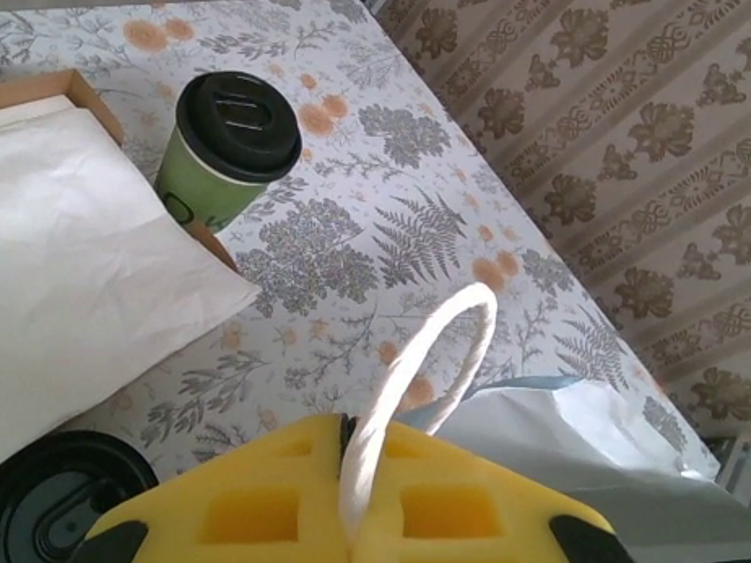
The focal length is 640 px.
If a person described the black lid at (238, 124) as being to the left of the white bag handle here, did they make an error? no
A tool is carried from the white bag handle straight over to the black lid. Does it head right or left in the picture? left
If you crop this photo a little at a time from the top edge, which of the black lid or the white bag handle gets cut off first? the black lid
If two balls were rolled at equal speed straight from the camera, one to the black lid and one to the white bag handle, which object would be hit later, the white bag handle or the black lid? the black lid
Suppose the black lid were placed in the white bag handle's spot. Would it appear larger in the camera image than it does now? yes
Cutting away the image from the bottom up, is the black lid gone before the white bag handle? no
